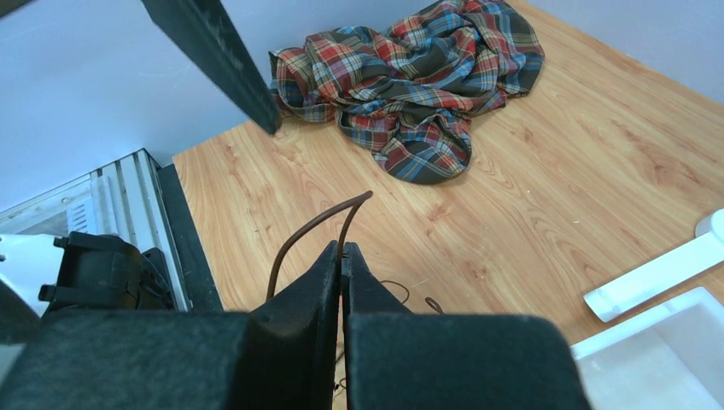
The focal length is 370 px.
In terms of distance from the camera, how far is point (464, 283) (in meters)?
0.409

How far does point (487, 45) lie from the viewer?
0.542m

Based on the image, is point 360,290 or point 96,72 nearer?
point 360,290

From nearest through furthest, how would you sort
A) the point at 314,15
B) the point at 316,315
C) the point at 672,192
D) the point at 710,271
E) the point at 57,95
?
1. the point at 316,315
2. the point at 710,271
3. the point at 672,192
4. the point at 57,95
5. the point at 314,15

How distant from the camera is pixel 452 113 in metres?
0.506

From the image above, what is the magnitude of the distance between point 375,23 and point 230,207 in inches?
16.30

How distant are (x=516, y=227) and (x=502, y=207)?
0.032 m

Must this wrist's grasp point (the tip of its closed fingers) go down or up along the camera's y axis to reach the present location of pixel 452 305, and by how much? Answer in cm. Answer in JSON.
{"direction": "down", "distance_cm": 9.2}

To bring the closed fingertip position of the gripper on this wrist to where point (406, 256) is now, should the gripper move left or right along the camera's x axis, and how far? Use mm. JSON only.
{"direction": "right", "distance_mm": 63}

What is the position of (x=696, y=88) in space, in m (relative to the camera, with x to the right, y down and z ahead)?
(0.479, -0.162, 0.517)

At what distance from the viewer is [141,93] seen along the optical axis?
54.7 centimetres

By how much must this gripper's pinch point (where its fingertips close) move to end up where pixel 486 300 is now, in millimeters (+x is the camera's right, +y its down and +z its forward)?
(144, 86, 246)

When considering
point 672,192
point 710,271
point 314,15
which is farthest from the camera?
point 314,15

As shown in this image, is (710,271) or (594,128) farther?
(594,128)

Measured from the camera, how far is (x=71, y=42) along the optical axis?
1.519ft

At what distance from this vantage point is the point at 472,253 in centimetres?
42.8

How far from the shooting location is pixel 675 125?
49.0 centimetres

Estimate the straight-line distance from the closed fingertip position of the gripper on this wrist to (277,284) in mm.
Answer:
313

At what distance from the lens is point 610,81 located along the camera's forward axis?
0.552m

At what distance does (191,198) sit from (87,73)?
8.44 inches

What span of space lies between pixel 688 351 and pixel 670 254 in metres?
0.098

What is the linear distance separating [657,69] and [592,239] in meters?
0.334

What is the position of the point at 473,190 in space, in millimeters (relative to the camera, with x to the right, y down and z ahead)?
(149, -15, 476)

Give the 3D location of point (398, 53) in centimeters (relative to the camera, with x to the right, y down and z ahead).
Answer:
(5.8, -21.8, 53.4)

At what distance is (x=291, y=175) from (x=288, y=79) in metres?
0.139

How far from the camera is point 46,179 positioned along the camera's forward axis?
56.6 centimetres

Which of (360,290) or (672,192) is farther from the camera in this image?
(672,192)
